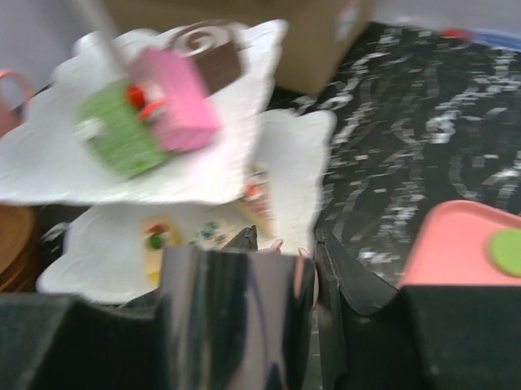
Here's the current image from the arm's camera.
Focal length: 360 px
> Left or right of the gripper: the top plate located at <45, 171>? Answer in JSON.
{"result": "left"}
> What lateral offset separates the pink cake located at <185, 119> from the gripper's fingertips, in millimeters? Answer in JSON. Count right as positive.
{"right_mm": -63}
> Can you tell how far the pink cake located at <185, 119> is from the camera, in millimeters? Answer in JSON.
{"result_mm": 222}
